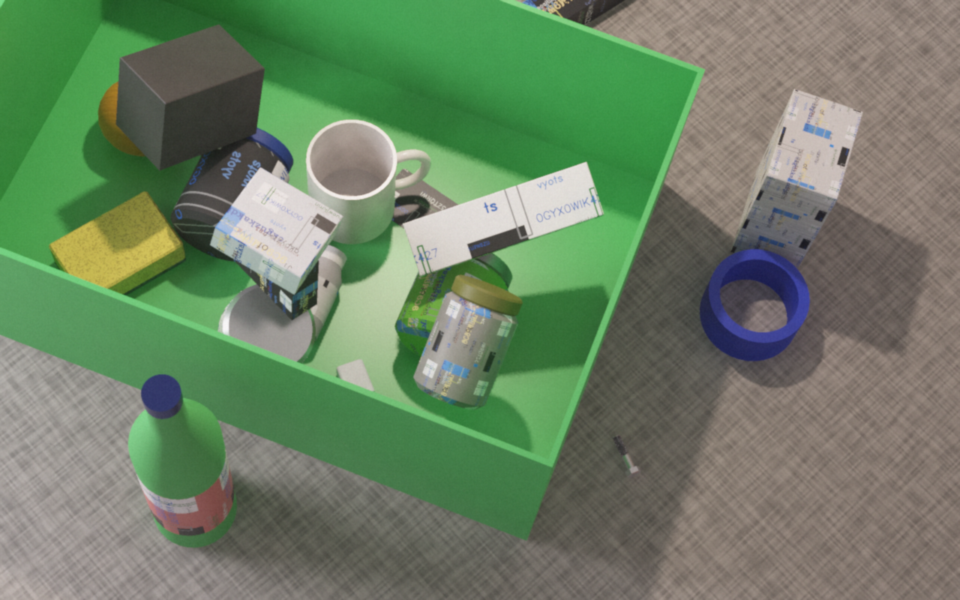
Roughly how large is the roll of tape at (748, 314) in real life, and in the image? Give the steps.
Real size ≈ 10.8 cm
Edge pixels: (726, 353), (781, 256)
Size in pixels = √((781 − 726)² + (353 − 256)²) = 112 px
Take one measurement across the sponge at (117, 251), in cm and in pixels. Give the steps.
Real size ≈ 7.7 cm
Edge pixels: (98, 216), (138, 288)
Size in pixels = √((138 − 98)² + (288 − 216)²) = 82 px
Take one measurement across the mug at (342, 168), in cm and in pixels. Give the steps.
Real size ≈ 10.0 cm
Edge pixels: (310, 144), (394, 208)
Size in pixels = √((394 − 310)² + (208 − 144)²) = 106 px
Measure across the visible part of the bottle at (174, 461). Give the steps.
Real size ≈ 7.3 cm
Edge pixels: (136, 471), (225, 449)
Size in pixels = √((225 − 136)² + (471 − 449)²) = 92 px
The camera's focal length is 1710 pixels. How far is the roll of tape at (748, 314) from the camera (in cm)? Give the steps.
Distance from the camera = focal length × real size ÷ size in pixels = 1710 × 10.8 ÷ 112 = 164.9 cm
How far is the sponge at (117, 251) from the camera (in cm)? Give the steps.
Distance from the camera = focal length × real size ÷ size in pixels = 1710 × 7.7 ÷ 82 = 160.6 cm
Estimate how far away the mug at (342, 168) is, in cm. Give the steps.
Distance from the camera = focal length × real size ÷ size in pixels = 1710 × 10.0 ÷ 106 = 161.3 cm
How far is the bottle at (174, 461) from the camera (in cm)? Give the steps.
Distance from the camera = focal length × real size ÷ size in pixels = 1710 × 7.3 ÷ 92 = 135.7 cm
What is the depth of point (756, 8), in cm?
181.8
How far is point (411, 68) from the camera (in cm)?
170.4
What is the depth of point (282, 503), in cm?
156.9
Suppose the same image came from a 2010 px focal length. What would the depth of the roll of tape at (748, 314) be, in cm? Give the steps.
Distance from the camera = focal length × real size ÷ size in pixels = 2010 × 10.8 ÷ 112 = 193.8 cm
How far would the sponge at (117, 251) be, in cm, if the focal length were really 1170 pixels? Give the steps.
Distance from the camera = focal length × real size ÷ size in pixels = 1170 × 7.7 ÷ 82 = 109.9 cm
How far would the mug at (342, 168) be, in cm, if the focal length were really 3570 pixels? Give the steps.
Distance from the camera = focal length × real size ÷ size in pixels = 3570 × 10.0 ÷ 106 = 336.8 cm
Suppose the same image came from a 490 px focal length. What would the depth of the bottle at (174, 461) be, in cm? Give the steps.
Distance from the camera = focal length × real size ÷ size in pixels = 490 × 7.3 ÷ 92 = 38.9 cm
